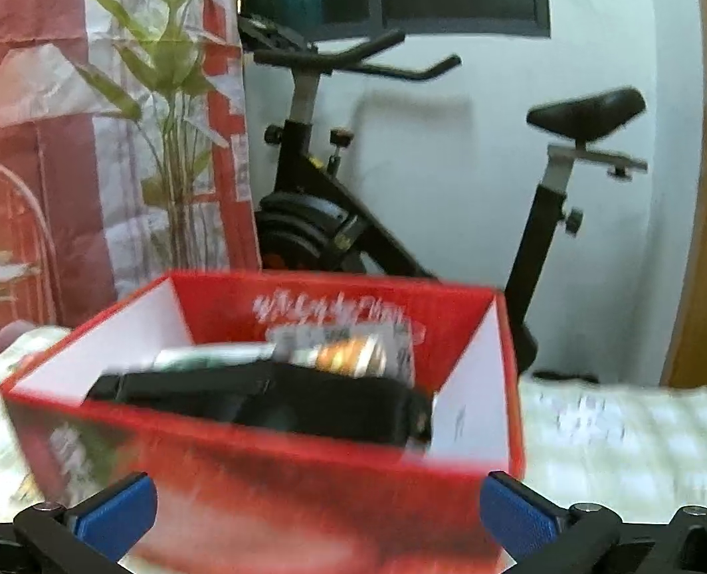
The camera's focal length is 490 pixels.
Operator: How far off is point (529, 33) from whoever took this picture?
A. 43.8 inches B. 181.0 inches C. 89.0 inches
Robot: A
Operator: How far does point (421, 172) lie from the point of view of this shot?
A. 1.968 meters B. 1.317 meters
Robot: B
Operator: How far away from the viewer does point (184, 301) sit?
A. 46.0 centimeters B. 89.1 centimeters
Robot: A
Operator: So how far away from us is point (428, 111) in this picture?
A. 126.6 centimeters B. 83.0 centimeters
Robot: A
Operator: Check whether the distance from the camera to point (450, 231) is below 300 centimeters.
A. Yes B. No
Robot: A
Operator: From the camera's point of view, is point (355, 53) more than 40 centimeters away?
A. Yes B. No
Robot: A
